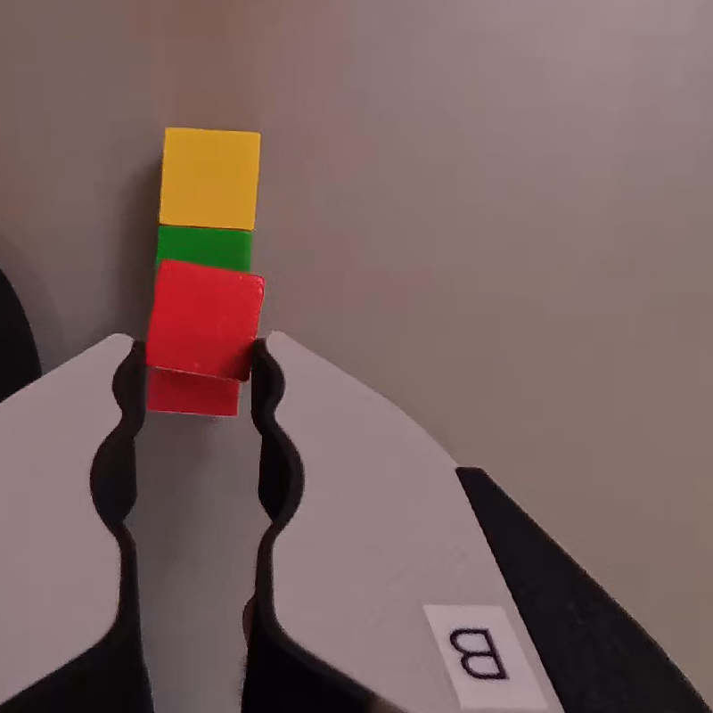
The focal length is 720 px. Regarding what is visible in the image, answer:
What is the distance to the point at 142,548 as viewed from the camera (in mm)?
174

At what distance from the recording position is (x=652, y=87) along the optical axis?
0.191m

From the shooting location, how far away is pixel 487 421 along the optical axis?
0.190 meters

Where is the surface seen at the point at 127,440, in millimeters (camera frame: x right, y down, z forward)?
(-33, 12, 96)

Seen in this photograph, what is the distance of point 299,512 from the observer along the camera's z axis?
87 mm

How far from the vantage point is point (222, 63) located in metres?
0.169

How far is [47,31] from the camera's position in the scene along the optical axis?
15.9 centimetres

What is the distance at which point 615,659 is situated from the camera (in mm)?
76

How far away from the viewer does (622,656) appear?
77 millimetres

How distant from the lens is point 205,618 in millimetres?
179
